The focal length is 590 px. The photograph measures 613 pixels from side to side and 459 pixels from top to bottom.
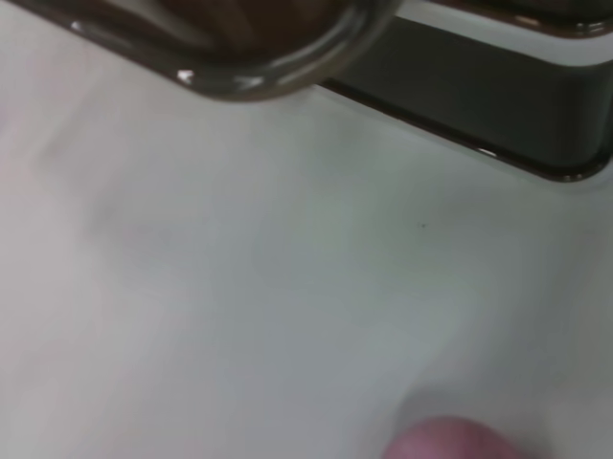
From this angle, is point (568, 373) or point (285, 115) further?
point (285, 115)

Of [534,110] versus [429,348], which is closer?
[534,110]

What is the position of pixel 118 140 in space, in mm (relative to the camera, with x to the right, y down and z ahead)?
(-97, -47, 336)

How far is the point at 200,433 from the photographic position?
0.276m

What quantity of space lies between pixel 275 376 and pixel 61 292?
129 millimetres

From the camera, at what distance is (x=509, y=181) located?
0.830ft

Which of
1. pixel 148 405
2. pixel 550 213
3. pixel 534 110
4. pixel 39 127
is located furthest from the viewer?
pixel 39 127

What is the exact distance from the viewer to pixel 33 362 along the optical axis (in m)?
0.314

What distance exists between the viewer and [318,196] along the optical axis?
0.920 ft

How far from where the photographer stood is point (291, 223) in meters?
0.282

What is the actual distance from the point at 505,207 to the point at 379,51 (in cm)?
8.5

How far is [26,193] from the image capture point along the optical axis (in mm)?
351

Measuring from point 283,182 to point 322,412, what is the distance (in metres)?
0.108

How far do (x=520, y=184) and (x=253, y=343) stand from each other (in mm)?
137

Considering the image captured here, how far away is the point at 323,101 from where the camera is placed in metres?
0.289

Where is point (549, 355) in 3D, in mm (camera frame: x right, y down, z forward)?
(102, 52, 236)

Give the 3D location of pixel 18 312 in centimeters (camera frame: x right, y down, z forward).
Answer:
(-14.8, 4.8, 32.6)

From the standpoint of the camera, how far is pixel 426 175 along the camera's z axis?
26.5 cm

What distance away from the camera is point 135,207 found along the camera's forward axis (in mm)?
317

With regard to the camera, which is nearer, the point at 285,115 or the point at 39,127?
the point at 285,115

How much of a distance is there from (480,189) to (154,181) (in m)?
0.166

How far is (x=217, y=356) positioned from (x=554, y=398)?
145mm

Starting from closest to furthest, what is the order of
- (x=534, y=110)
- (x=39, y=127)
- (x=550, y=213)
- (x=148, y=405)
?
(x=534, y=110) < (x=550, y=213) < (x=148, y=405) < (x=39, y=127)
